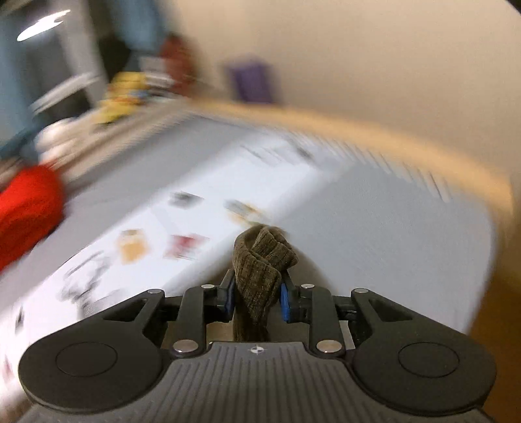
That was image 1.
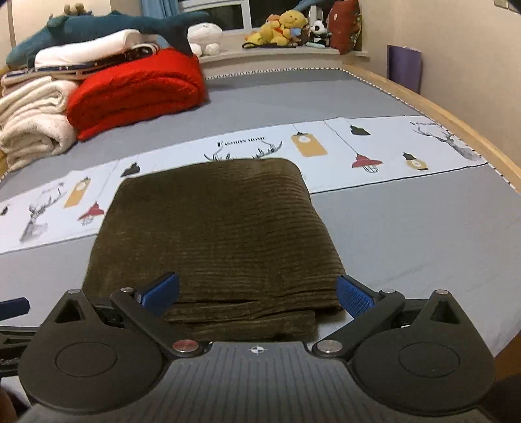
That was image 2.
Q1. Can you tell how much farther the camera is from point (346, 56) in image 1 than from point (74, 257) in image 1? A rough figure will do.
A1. About 25 cm.

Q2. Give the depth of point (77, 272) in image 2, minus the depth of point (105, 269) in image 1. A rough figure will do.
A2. -10 cm.

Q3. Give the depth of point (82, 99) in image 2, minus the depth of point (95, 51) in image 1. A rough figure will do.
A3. -59 cm.

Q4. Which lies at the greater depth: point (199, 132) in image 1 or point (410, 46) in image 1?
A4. Point (199, 132) in image 1.

